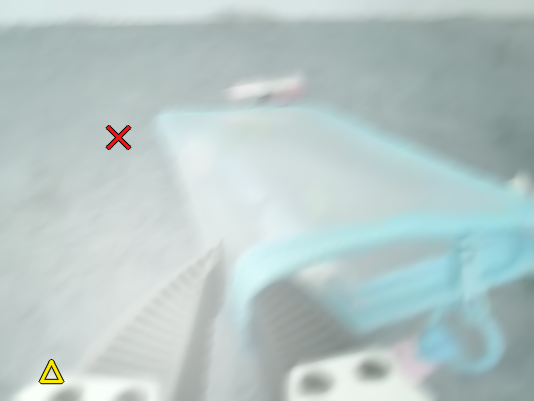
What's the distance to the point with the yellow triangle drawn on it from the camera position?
17.6 cm

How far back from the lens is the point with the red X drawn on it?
25.9 cm

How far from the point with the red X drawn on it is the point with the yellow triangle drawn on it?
14.7 cm

